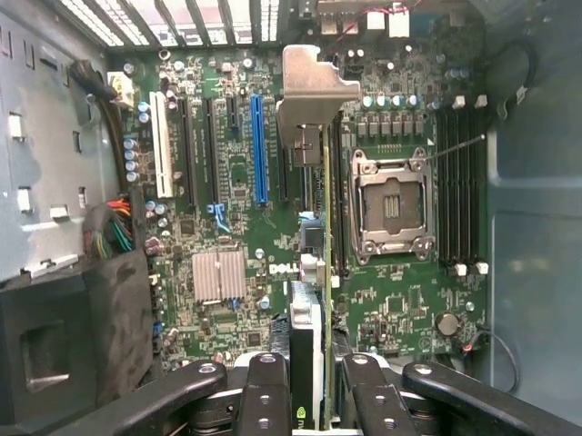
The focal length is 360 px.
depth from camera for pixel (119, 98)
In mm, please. 277
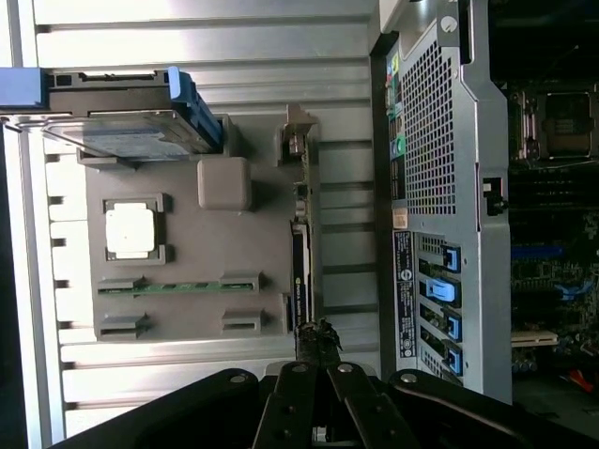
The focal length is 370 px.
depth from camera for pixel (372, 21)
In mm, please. 331
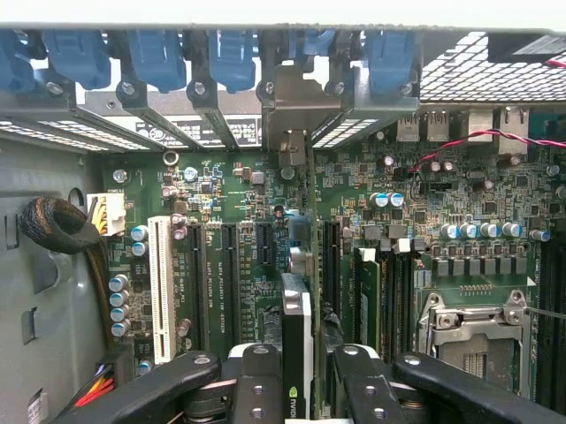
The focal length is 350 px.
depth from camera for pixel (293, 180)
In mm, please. 213
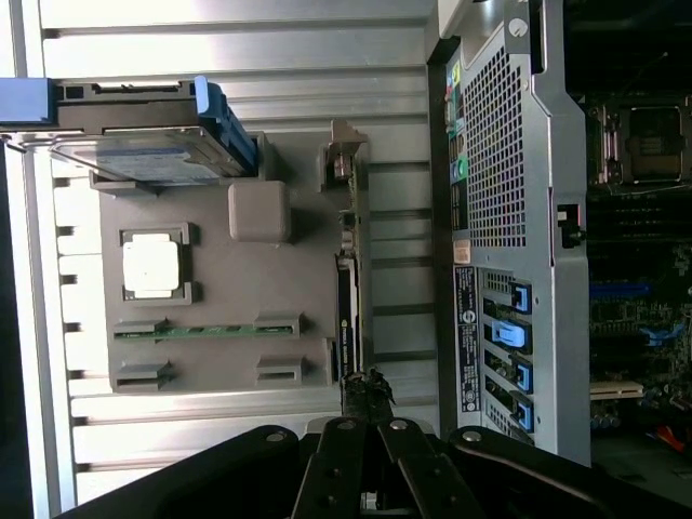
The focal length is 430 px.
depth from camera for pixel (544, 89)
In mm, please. 201
